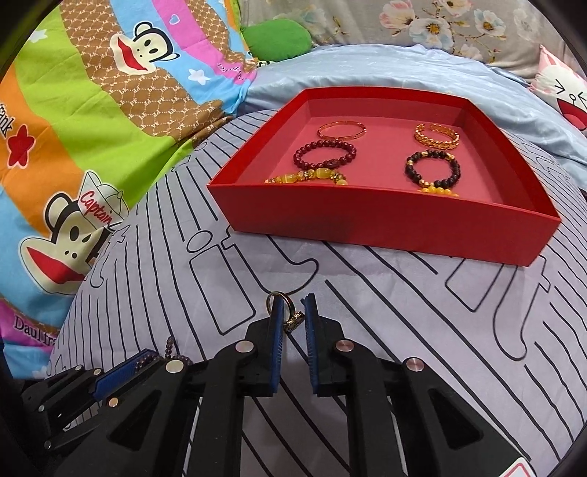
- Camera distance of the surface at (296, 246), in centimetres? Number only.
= 16.1
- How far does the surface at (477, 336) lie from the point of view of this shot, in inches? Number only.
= 3.6
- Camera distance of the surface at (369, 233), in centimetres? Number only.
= 13.5
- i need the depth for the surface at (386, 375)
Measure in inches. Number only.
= 2.7
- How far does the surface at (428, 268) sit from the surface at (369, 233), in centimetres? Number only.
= 4.5
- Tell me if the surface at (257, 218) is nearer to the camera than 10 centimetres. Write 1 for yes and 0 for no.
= 0
